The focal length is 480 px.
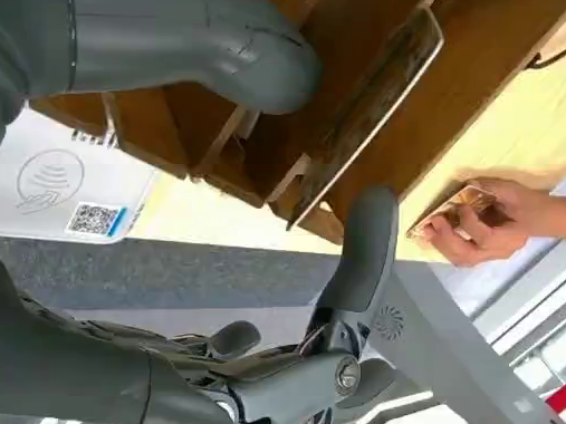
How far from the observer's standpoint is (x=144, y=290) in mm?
1713

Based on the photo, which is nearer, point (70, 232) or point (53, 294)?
point (70, 232)

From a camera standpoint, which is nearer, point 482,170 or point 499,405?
point 482,170

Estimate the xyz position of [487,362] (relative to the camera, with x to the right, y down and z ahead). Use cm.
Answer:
(51.6, 37.9, 119.5)

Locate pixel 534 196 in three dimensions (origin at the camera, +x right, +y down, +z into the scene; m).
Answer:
(0.257, -0.015, 0.478)

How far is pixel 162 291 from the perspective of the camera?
5.760 feet

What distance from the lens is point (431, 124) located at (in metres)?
0.153

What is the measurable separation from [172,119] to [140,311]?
1737mm

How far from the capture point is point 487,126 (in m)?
0.406

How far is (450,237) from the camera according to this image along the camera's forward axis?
467 millimetres

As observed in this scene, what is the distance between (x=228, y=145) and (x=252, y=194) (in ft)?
0.070

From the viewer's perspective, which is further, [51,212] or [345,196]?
[51,212]

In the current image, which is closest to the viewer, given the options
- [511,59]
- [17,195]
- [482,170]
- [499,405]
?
[511,59]

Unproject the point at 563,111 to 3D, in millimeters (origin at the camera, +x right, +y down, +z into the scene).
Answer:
(265, -96, 438)

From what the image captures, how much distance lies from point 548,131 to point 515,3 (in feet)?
1.223

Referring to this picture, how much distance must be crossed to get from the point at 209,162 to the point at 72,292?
1570 mm

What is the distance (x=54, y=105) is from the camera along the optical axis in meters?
0.140

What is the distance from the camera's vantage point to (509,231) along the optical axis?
18.11 inches

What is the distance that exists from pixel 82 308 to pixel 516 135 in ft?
5.076

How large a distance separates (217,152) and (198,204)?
0.582 feet

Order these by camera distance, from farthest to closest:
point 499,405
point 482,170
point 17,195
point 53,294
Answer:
point 53,294 → point 499,405 → point 482,170 → point 17,195

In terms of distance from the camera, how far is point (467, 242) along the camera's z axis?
467 millimetres

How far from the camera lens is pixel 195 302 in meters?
1.895
